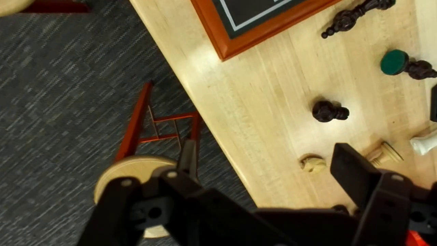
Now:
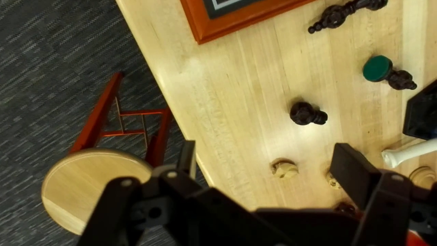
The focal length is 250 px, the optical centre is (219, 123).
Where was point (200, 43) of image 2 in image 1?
[224, 60]
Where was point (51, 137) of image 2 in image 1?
[95, 147]
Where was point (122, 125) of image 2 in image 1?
[156, 131]
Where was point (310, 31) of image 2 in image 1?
[323, 36]
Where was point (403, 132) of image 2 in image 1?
[431, 118]
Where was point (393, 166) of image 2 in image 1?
[422, 153]
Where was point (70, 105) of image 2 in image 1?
[108, 116]
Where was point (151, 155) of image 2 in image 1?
hidden
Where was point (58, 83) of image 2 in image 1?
[97, 98]
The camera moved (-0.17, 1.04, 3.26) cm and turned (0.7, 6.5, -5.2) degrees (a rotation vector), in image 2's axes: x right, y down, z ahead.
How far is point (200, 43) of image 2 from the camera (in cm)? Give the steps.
In image 1: (224, 60)
Lens distortion: small
Without the rotation = (224, 60) rotated by (-0.7, -6.5, 5.2) degrees = (201, 62)
Parallax in y = 62 - 43 = 19 px
Pixels from centre = 62 - 123 = -61 px
Depth = (focal length · move down - pixels from centre · move ahead) / parallax = (250 · 1.04 - (-61) · 3.26) / 19 = (260 - (-198.86)) / 19 = 458.86 / 19 = 24.2 cm
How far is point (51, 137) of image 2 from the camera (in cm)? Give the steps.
In image 1: (95, 147)
Lens distortion: small
Without the rotation = (95, 147) rotated by (-0.7, -6.5, 5.2) degrees = (55, 138)
Parallax in x = 55 - 51 = 4 px, too small to triangulate
Estimated depth ≈ 131.2 cm
